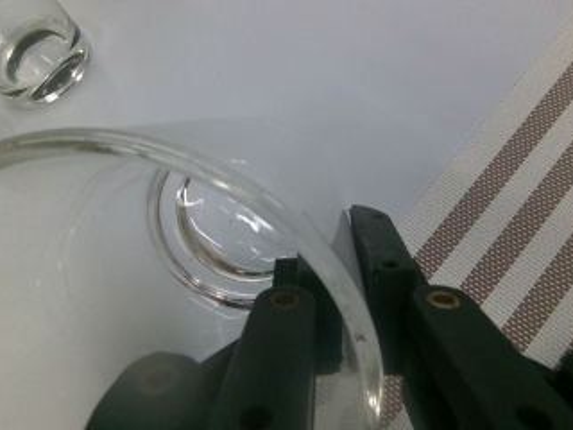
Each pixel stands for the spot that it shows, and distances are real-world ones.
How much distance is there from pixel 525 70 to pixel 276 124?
0.431 ft

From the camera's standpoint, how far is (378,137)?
19.7 cm

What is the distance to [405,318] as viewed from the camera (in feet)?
0.243

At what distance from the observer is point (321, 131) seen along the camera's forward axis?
20.5 centimetres

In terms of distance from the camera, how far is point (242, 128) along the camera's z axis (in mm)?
216

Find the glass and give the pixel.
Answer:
(196, 180)

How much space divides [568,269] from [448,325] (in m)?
0.135

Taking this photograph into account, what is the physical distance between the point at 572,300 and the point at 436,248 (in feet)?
0.189

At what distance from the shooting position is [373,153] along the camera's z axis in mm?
195

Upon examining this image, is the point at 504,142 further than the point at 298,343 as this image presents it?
Yes

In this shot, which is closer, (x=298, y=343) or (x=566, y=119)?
(x=298, y=343)

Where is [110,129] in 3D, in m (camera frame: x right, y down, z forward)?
(-0.105, -0.051, 0.236)

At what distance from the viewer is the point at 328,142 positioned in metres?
0.202

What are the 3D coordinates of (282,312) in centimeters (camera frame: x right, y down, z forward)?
(-0.1, 1.7, 6.8)

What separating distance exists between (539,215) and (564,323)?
4.6cm

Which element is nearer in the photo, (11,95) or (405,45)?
(405,45)

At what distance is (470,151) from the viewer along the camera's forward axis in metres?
0.184

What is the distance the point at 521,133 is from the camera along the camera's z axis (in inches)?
7.15
